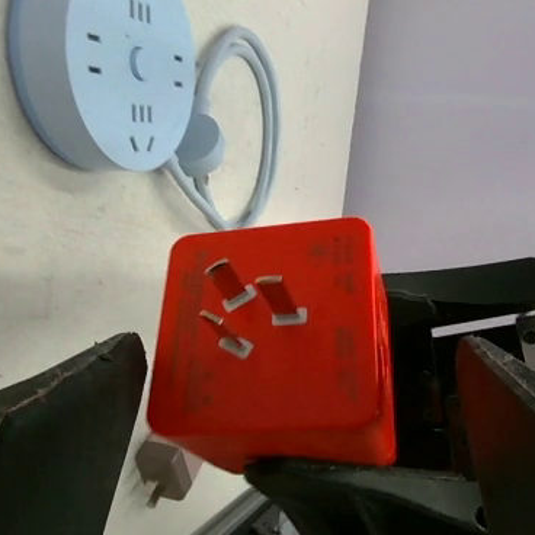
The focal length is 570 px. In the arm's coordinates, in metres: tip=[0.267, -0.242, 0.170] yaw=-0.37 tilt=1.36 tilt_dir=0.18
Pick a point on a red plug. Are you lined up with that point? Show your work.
Red plug: at (274, 367)
Spot straight below the gripper: (298, 348)
Gap right in the picture ≈ -0.008 m
Gap up in the picture ≈ -0.002 m
Picture right, in the arm's axes = (cos(yaw), sin(yaw)) = (cos(-0.37), sin(-0.37)) = (0.932, -0.362)
Picture up, in the arm's axes = (-sin(yaw), cos(yaw)) = (0.362, 0.932)
Move = gap right * picture right + gap up * picture up = -0.008 * (0.932, -0.362) + (-0.002) * (0.362, 0.932) = (-0.008, 0.001) m
Target = tip + move = (0.267, -0.242) + (-0.008, 0.001) = (0.259, -0.241) m
Distance to move = sqrt((-0.008)^2 + 0.001^2) = 0.008 m
Lined up (within 0.02 m)? 0.008 < 0.02, so yes
